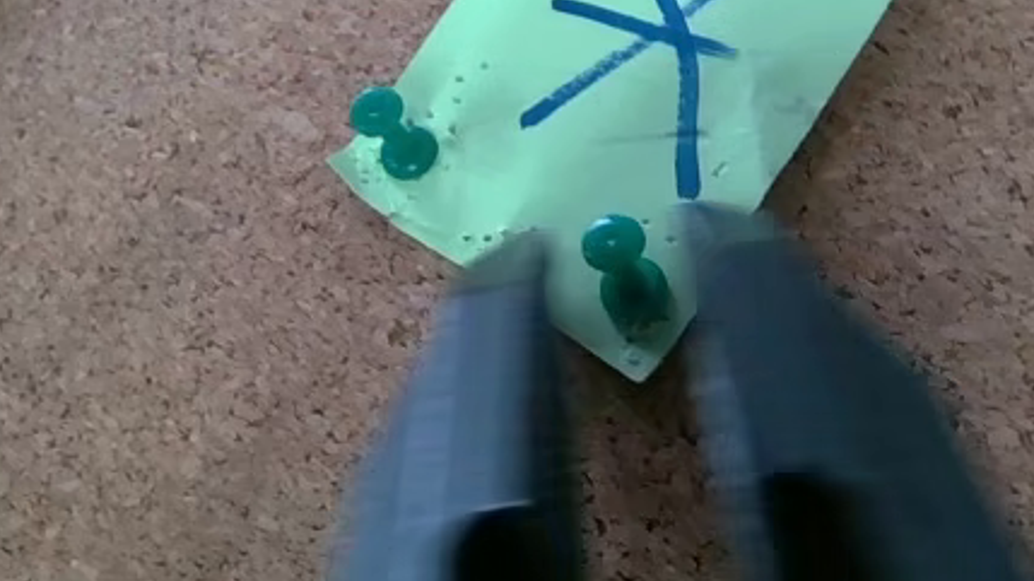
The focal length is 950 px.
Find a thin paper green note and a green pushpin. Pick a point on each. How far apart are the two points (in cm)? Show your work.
Thin paper green note: pixel (642, 51), depth ≈ 13.1 cm
Green pushpin: pixel (410, 148), depth ≈ 12.7 cm
Gap across the image ≈ 3.4 cm
Depth gap = 13.1 − 12.7 = 0.4 cm
Distance = √(gap across the image² + depth gap²) = √(3.4² + 0.4²) = 3.4 cm
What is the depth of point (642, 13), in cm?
13.4
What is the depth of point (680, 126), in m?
0.126
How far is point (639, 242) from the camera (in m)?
0.103
